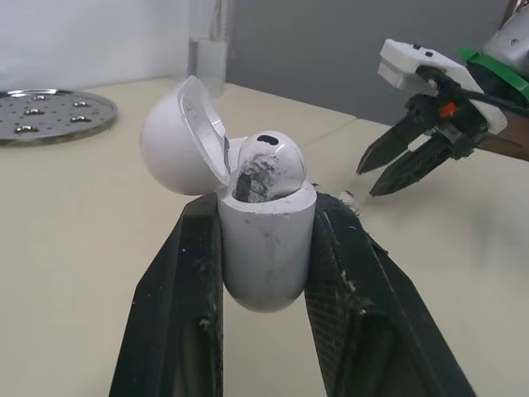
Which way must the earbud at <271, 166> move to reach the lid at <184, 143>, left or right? left
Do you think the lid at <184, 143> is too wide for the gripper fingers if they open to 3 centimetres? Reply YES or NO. NO
